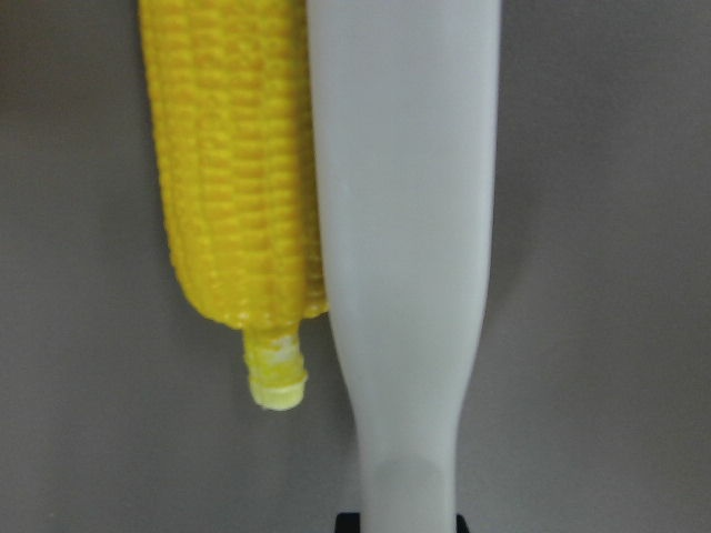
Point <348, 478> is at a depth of 18.9 cm.
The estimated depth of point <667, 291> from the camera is 16.9 cm.
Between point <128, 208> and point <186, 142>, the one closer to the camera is point <186, 142>.
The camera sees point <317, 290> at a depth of 13.3 cm.
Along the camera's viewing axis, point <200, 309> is 13.8 cm out.
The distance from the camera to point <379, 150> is 10.3 cm.
